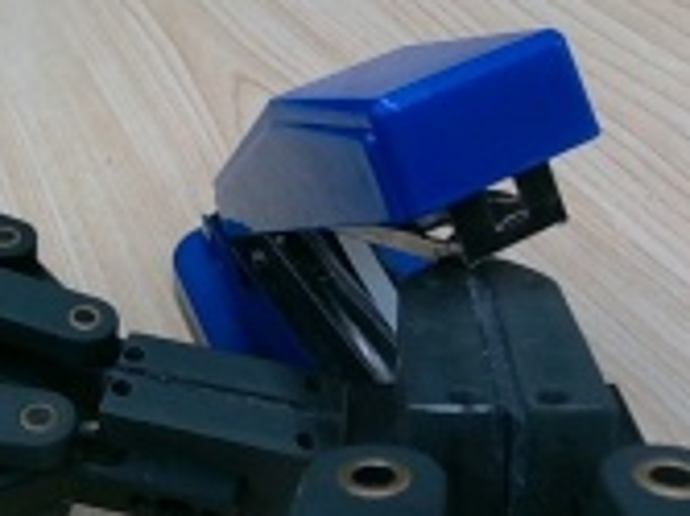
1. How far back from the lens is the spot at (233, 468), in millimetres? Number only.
124
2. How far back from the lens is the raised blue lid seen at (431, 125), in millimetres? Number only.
79
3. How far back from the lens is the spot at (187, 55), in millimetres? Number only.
297
